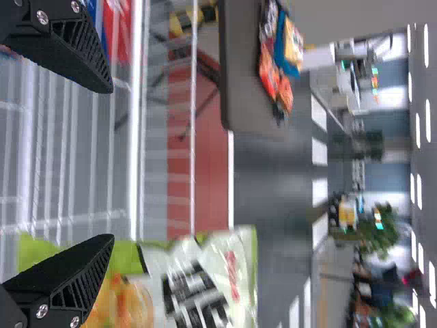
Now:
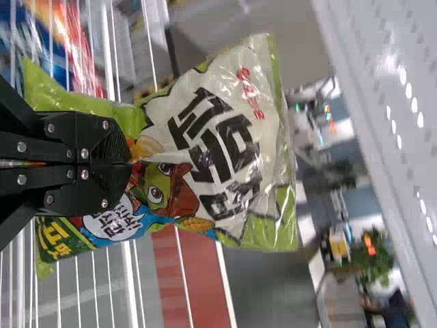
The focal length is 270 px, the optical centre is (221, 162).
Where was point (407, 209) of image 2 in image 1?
out of view
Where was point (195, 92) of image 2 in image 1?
moved
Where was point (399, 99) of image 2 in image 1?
out of view
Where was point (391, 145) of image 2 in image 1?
out of view
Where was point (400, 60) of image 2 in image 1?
out of view
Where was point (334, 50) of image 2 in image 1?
out of view
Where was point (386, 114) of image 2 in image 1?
out of view
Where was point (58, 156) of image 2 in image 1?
moved
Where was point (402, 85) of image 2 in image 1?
out of view
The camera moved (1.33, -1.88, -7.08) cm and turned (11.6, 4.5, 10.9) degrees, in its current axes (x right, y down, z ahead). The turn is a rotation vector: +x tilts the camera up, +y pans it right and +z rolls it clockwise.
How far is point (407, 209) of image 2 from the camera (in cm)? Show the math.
In image 1: out of view, so can't triangulate
Estimated depth ≈ 23.9 cm
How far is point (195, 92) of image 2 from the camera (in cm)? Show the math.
In image 1: it moved, so can't triangulate
Estimated depth ≈ 18.1 cm
